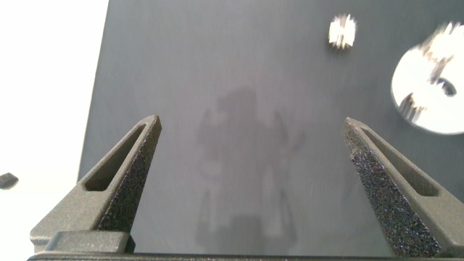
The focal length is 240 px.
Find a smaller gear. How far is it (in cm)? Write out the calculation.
Pixel: (342, 30)
Edges: (329, 29), (355, 33)
Apparent span = √((355 - 329)² + (33 - 29)²) = 26 px
True span ≈ 4.1 cm
Depth = focal length × true span / apparent span = 240 × 4.1 / 26 = 37.8 cm
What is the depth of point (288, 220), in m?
0.327
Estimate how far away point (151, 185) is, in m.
0.352
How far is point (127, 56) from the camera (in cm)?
41.8
